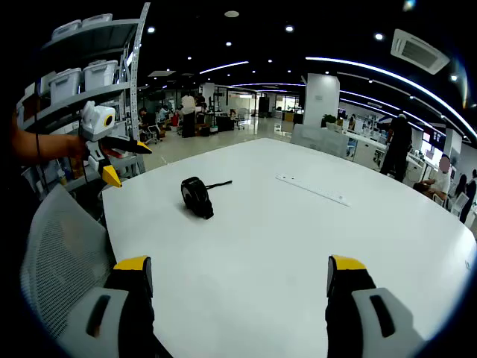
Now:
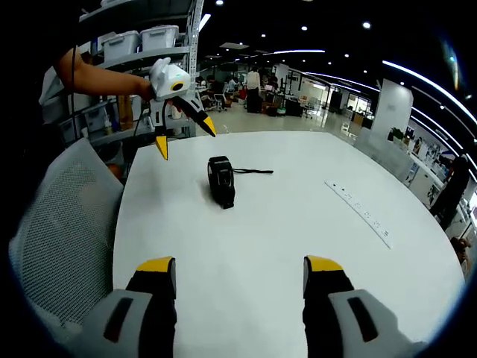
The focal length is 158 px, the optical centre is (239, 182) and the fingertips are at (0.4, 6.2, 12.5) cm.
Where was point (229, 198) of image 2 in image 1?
[208, 209]
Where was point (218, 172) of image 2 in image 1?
[195, 190]
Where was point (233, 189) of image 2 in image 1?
[209, 201]
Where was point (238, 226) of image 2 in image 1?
[221, 232]
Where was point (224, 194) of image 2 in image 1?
[204, 208]
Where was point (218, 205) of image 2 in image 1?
[200, 218]
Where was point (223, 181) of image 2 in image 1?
[202, 197]
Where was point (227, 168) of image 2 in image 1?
[201, 185]
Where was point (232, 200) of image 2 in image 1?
[212, 210]
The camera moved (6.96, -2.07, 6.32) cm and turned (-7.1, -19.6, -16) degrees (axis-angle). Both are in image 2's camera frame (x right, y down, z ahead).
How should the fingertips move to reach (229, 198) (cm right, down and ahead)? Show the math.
Same point in image 1: (208, 209)
Lens distortion: small
Without the rotation = (208, 209) rotated by (7.1, 19.6, 16) degrees = (259, 187)
Parallax in x = 259 − 229 = 30 px
Pixels from centre = 259 − 239 = 20 px
Depth = (focal length × move right − pixels from centre × move ahead) ÷ parallax = (158 × 6.96 − 20 × 6.32) ÷ 30 = (1099.68 − 126.4) ÷ 30 = 973.28 ÷ 30 = 32.4 cm
Right of the camera ≈ -2.2 cm
Down from the camera ≈ 3.1 cm
Offset = (right, down, depth) − fingertips = (-2.2, 3.1, 32.4) − (0.4, 6.2, 12.5) = (-2.6, -3.1, 19.9) cm
Between the fingers? no
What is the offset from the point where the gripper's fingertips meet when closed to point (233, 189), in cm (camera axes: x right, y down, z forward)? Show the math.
Same point in image 1: (209, 201)
Lens distortion: small
Without the rotation = (209, 201) rotated by (7.1, 19.6, 16) degrees = (262, 180)
Parallax in x = 262 − 233 = 29 px
Pixels from centre = 262 − 239 = 23 px
Depth = (focal length × move right − pixels from centre × move ahead) ÷ parallax = (158 × 6.96 − 23 × 6.32) ÷ 29 = (1099.68 − 145.36) ÷ 29 = 954.32 ÷ 29 = 32.9 cm
Right of the camera ≈ -1.3 cm
Down from the camera ≈ 1.3 cm
Offset = (right, down, depth) − fingertips = (-1.3, 1.3, 32.9) − (0.4, 6.2, 12.5) = (-1.7, -4.9, 20.4) cm
Between the fingers? no
